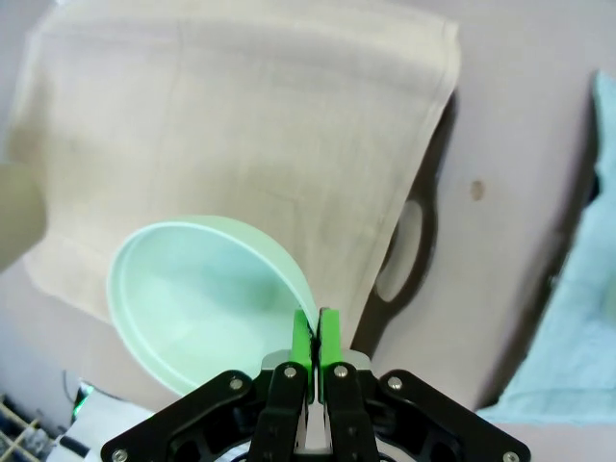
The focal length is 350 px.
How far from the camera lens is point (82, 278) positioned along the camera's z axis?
0.312 metres

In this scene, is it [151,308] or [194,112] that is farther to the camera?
[194,112]

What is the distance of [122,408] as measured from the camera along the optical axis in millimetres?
502

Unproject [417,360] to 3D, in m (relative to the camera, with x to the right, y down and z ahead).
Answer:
(0.102, 0.118, 0.309)

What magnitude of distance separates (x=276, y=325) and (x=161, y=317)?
6.2cm

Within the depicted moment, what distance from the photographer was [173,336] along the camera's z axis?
0.172 meters

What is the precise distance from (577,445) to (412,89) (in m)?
0.529

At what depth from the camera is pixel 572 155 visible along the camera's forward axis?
0.773 ft

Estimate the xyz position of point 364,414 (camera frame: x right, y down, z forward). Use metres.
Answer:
(0.015, 0.048, 0.085)

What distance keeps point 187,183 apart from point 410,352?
25.1 cm

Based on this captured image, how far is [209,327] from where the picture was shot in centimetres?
17.5

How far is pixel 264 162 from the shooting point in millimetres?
265

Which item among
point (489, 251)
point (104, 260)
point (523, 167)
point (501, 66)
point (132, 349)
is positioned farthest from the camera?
point (104, 260)

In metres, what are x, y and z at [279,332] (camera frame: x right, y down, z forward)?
(-0.015, 0.048, 0.168)

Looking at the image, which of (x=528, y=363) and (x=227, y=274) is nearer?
(x=227, y=274)

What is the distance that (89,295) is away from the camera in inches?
12.21

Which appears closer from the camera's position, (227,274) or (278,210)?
(227,274)

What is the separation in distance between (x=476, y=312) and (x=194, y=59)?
32.4 centimetres

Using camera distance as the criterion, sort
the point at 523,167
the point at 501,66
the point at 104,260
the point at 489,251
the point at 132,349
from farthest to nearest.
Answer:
the point at 104,260, the point at 489,251, the point at 523,167, the point at 501,66, the point at 132,349

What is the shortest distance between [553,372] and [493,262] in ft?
0.511

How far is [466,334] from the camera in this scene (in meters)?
0.295

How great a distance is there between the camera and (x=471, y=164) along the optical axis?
252mm

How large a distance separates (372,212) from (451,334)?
0.461 feet
